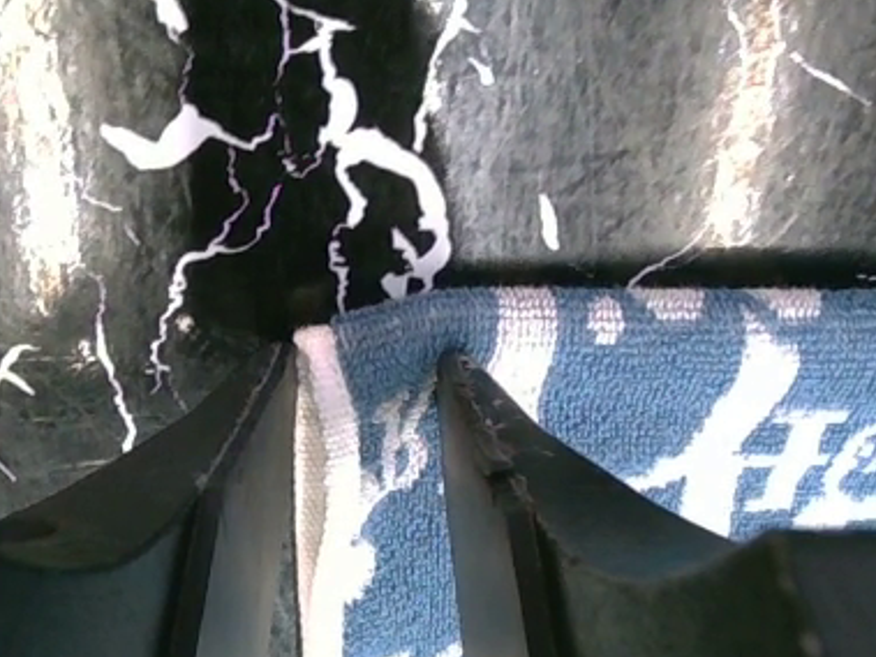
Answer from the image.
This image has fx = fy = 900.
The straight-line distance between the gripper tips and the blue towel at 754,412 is 0.068 meters.
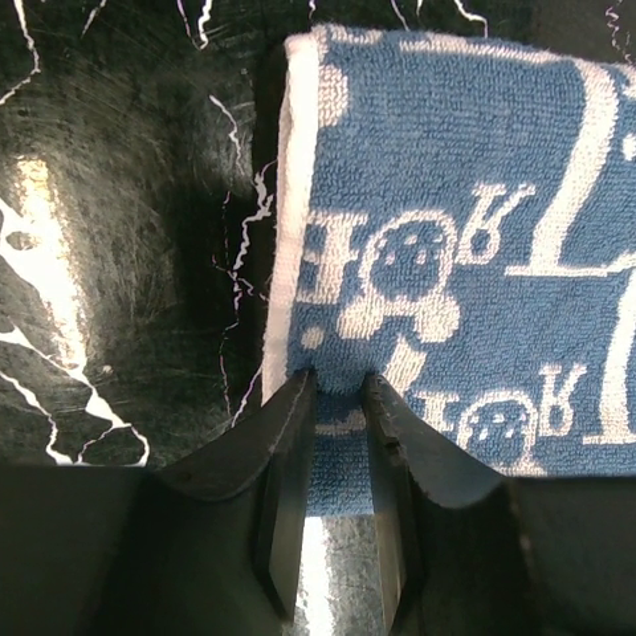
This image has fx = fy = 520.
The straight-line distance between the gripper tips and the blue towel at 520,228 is 0.067 meters.
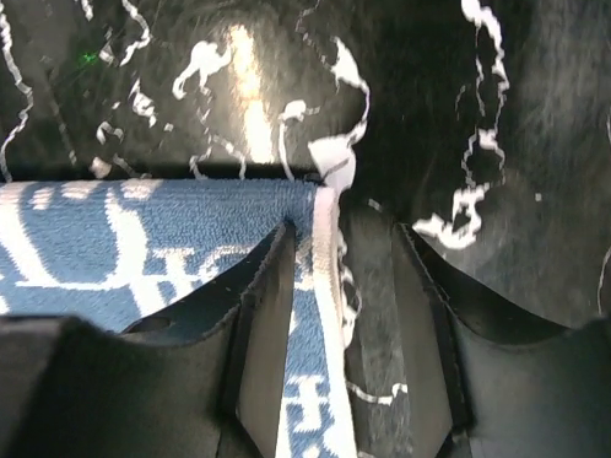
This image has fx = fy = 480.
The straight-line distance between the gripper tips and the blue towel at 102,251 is 0.079 meters.
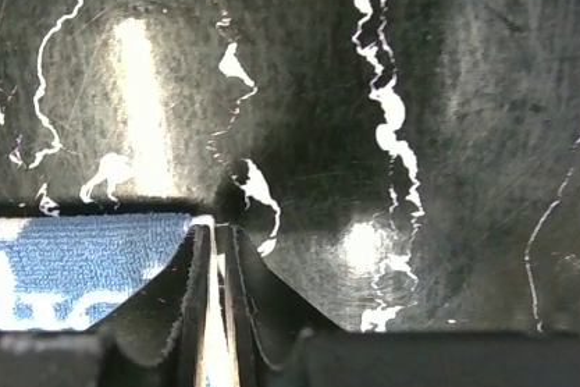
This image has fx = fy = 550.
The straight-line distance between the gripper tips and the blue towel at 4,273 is 0.064 meters.
